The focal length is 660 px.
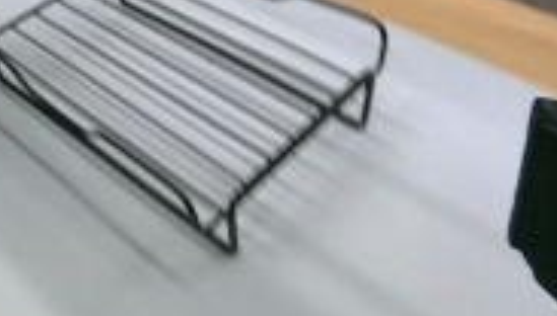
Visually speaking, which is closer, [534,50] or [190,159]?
[190,159]

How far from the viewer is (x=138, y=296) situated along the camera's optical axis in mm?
299

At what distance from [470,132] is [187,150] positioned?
149 mm

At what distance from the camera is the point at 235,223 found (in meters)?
0.298

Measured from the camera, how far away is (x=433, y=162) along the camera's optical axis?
1.165 ft

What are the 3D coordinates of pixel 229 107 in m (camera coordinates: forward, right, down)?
(0.378, -0.028, -0.029)

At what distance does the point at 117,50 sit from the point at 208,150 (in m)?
0.107

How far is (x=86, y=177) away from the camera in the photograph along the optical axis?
342 mm

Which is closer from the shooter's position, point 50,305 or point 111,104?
point 50,305

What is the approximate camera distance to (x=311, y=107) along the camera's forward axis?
0.380 metres

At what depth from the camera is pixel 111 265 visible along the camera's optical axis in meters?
0.308

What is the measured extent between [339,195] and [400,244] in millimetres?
37

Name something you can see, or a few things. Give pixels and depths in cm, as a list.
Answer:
- tray [187,83]: 39.2 cm

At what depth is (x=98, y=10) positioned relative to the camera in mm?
440

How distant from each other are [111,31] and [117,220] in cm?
15.5

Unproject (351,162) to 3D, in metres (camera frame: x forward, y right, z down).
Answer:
(0.353, 0.036, 0.002)

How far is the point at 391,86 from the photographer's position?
15.42 inches

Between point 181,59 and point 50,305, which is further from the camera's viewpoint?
point 181,59
